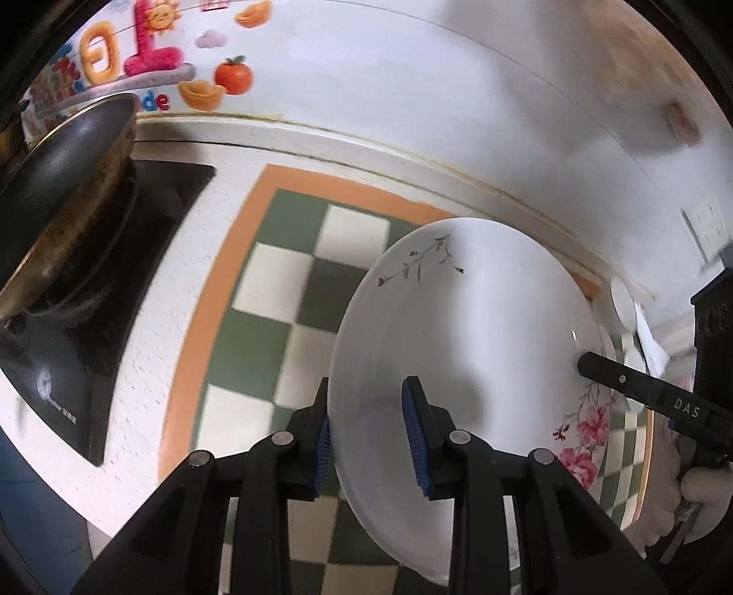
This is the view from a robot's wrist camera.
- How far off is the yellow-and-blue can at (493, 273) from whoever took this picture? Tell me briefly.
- There isn't a yellow-and-blue can in this view.
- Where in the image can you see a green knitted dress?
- The camera can't see the green knitted dress from here.
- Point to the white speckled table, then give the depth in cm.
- (150, 320), 22.7 centimetres
